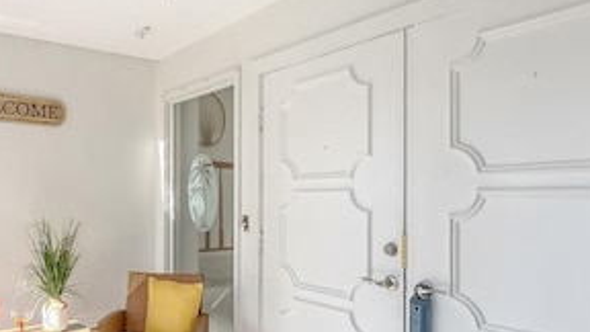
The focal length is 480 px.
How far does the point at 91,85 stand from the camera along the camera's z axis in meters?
3.43

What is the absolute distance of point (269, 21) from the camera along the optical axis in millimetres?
2939

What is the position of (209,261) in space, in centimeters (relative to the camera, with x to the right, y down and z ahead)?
(-62, 68, 332)

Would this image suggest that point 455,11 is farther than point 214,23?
No

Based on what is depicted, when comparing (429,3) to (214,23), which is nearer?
(429,3)

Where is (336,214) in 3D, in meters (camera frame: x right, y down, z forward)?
(0.17, 0.25, 2.54)

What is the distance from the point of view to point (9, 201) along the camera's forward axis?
2.93 metres

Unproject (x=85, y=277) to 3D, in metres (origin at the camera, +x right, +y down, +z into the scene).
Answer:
(-1.57, 0.83, 3.27)

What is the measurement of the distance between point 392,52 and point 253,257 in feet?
4.51

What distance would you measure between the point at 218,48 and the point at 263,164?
908 millimetres

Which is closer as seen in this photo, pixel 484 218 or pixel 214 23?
pixel 484 218

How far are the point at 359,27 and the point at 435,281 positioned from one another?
3.94ft

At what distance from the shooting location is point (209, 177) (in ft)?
11.2

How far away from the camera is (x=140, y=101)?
3.71 meters

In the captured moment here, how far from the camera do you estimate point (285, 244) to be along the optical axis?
2.78m

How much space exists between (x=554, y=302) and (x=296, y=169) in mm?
1302

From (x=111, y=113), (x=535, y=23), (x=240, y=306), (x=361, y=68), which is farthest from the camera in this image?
(x=111, y=113)

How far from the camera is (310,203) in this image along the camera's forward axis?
8.73ft

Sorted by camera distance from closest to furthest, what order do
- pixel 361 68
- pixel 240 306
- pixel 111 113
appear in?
pixel 361 68, pixel 240 306, pixel 111 113

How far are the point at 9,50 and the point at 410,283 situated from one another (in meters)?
2.85

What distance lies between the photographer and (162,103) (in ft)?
12.3

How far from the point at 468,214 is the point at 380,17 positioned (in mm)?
955

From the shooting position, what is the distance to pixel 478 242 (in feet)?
6.78
